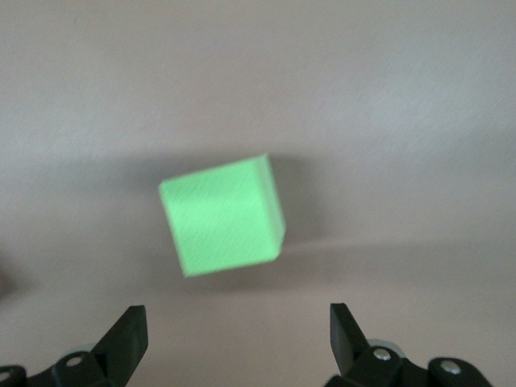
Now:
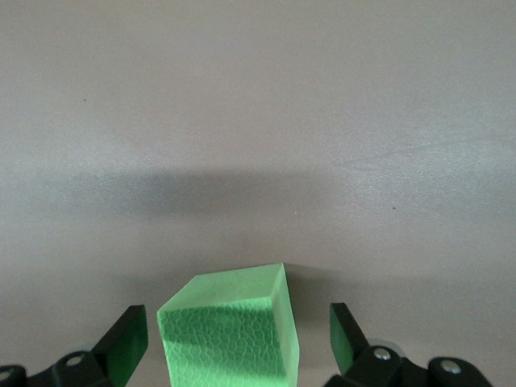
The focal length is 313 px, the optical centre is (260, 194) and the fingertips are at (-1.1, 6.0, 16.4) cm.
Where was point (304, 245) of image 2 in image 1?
[284, 134]
